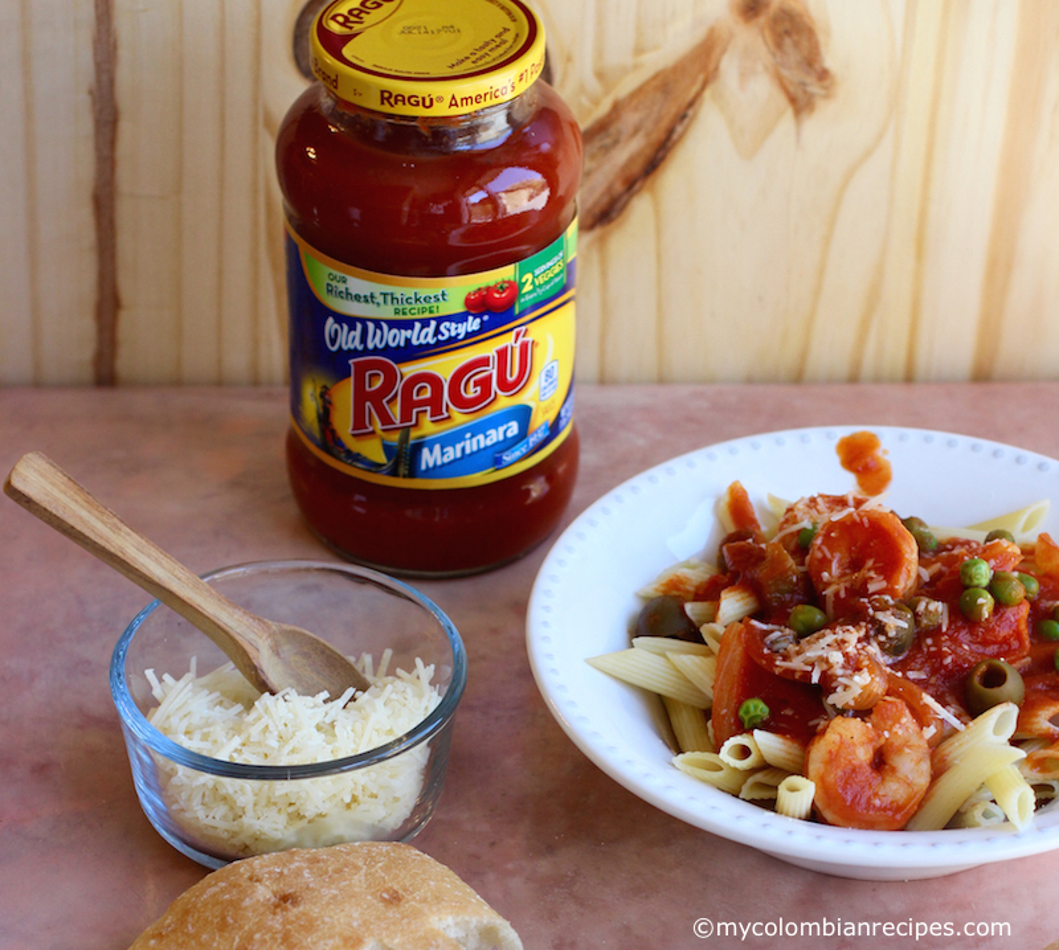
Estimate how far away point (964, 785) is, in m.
0.74
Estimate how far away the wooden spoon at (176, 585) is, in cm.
76.6
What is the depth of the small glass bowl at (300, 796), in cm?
74.9
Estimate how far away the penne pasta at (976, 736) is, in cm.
74.9
